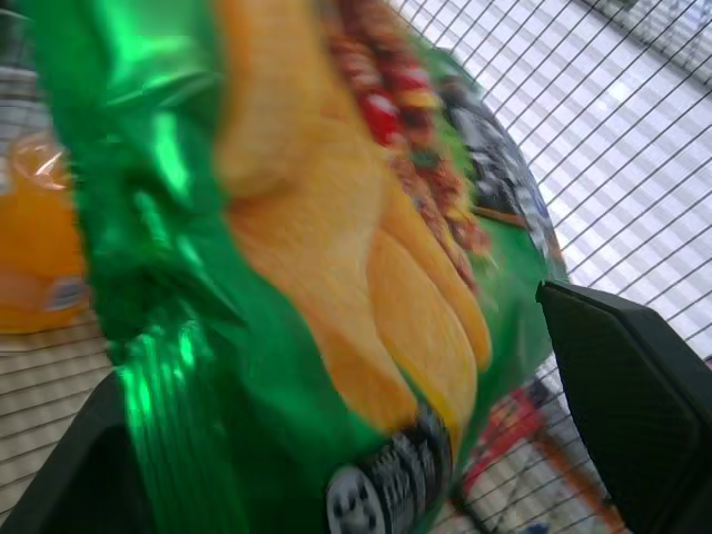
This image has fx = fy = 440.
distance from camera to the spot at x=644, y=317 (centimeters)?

7.4

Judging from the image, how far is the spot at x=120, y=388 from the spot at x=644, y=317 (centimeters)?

8.5

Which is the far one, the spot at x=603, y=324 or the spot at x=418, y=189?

spot at x=418, y=189

